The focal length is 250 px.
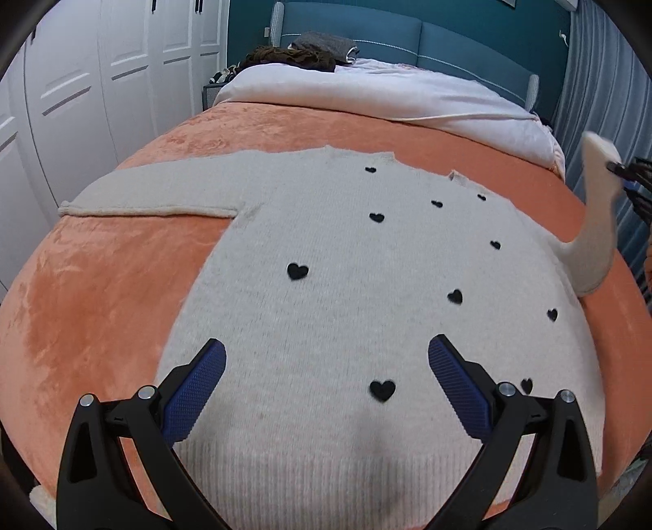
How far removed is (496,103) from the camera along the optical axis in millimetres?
783

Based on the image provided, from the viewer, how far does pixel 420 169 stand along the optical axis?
42.2 cm

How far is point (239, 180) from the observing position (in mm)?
312

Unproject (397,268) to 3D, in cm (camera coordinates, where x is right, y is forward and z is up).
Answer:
(7.1, 24.1, -0.2)

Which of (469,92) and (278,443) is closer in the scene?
(278,443)

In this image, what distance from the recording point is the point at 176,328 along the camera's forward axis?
0.17m

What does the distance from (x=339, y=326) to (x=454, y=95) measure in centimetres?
98.9

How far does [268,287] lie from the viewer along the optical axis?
0.678 feet

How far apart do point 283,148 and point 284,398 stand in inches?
16.75

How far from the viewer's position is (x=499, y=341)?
0.19 meters

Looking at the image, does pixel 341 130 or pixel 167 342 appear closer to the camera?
pixel 167 342

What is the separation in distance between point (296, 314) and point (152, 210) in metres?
0.24

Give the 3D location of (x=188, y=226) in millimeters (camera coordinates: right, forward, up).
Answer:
(-159, 261, 47)

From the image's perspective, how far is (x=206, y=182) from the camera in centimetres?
30.6

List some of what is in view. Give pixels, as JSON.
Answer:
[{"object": "white wardrobe doors", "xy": [81, 81]}, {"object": "teal padded headboard", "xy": [407, 36]}]

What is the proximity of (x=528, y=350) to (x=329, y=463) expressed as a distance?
0.718 ft

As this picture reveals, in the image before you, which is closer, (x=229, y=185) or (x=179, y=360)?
(x=179, y=360)

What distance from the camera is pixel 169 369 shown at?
14.0cm
